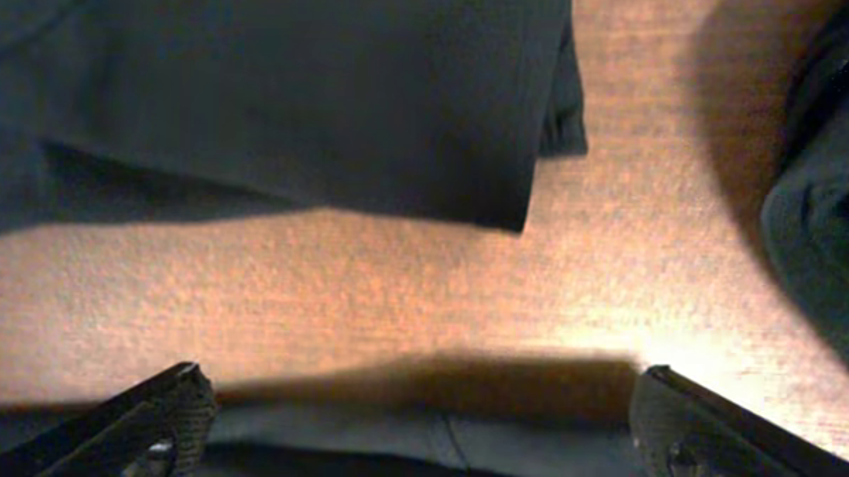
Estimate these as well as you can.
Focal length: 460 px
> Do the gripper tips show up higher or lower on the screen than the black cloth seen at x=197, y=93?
Lower.
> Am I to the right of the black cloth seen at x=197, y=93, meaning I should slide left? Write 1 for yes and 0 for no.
1
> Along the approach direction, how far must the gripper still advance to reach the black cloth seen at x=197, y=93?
0.079 m.
